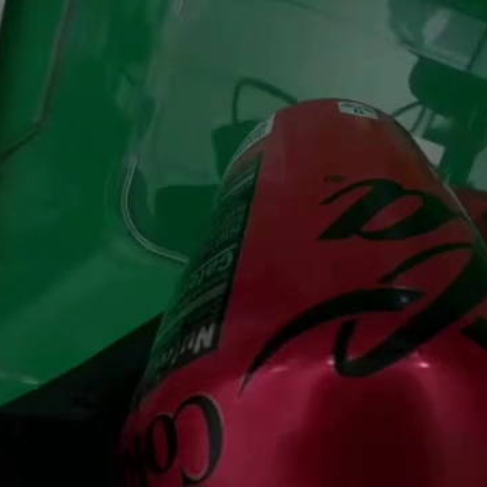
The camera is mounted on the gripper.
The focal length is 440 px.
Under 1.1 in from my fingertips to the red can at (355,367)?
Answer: no
